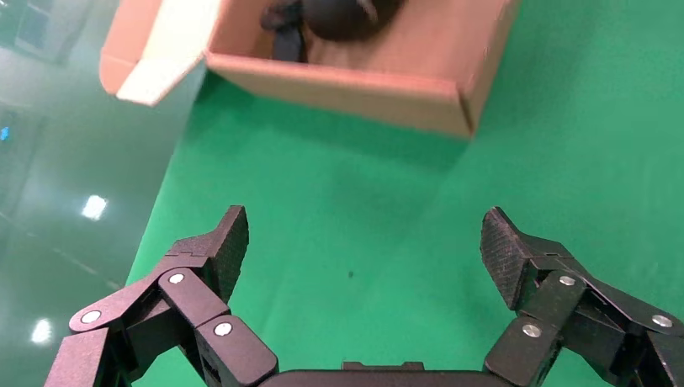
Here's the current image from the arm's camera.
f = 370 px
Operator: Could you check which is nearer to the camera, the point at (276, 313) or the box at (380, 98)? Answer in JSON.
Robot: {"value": "box at (380, 98)"}
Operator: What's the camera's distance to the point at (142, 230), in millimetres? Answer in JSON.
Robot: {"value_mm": 328}
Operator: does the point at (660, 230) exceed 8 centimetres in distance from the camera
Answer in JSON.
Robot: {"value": true}
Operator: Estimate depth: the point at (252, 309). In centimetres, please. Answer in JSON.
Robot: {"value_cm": 25.3}
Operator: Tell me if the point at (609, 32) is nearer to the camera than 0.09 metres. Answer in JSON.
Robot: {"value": false}
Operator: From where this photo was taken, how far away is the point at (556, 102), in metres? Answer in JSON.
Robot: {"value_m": 0.195}
